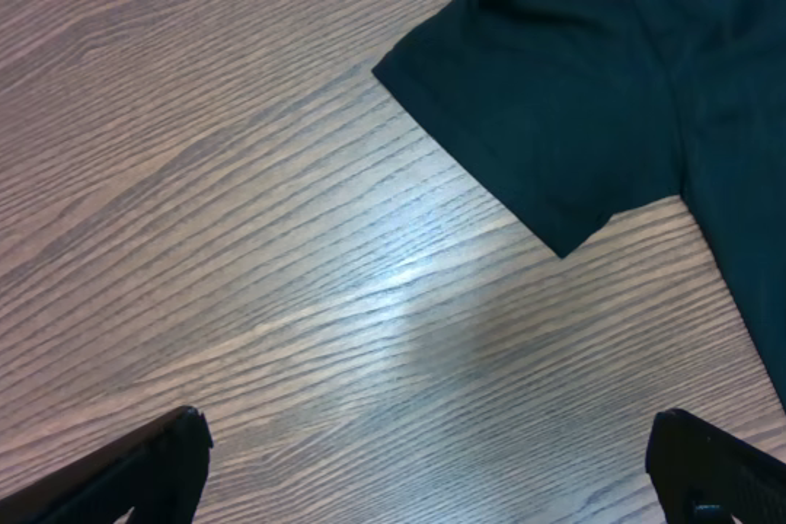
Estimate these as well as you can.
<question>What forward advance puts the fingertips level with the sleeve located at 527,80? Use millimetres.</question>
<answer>Around 218 mm forward.</answer>
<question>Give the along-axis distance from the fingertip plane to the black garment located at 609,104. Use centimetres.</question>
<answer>Approx. 21.0 cm.</answer>
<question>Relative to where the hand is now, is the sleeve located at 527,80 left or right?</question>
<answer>Looks like right.</answer>
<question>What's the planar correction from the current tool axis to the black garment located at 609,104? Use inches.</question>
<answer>Shift 4.0 in to the right and 1.6 in up.</answer>
